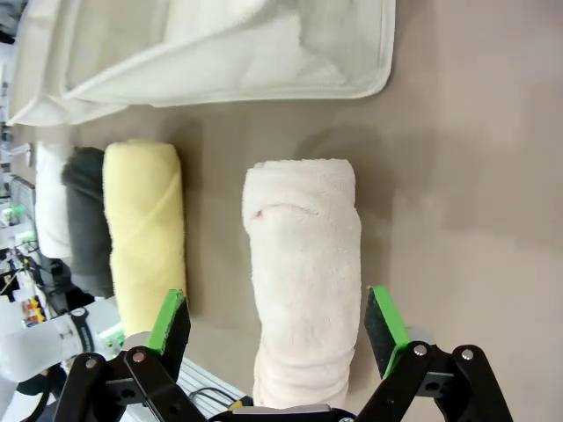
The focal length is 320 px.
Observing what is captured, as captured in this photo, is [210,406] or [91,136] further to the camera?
[210,406]

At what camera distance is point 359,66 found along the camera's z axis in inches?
7.51

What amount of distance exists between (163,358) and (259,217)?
0.348 ft

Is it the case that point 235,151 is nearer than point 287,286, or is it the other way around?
point 287,286

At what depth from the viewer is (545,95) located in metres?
0.141

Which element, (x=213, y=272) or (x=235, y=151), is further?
(x=213, y=272)

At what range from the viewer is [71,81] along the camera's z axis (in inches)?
9.89

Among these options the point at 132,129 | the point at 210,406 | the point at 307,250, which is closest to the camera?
the point at 307,250

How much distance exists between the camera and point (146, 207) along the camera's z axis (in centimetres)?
27.9

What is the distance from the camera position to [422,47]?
0.593ft

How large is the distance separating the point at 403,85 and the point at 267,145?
0.394 feet

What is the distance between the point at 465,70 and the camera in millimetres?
168

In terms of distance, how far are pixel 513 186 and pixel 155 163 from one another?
0.291 m

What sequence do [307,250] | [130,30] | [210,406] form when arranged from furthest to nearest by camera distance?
[210,406] > [130,30] > [307,250]

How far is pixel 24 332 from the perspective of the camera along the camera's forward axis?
52.2cm

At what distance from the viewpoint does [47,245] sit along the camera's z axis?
470mm

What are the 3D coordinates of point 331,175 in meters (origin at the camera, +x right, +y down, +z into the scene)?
(0.028, -0.024, 0.180)

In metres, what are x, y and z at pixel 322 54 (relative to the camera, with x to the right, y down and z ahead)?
(0.020, -0.080, 0.142)

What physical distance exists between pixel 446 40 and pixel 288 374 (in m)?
0.252

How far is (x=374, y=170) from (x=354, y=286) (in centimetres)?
8.2

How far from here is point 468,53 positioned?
0.539 feet

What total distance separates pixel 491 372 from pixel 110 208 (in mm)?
318

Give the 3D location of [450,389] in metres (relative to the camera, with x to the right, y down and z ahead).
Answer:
(0.057, 0.058, 0.086)
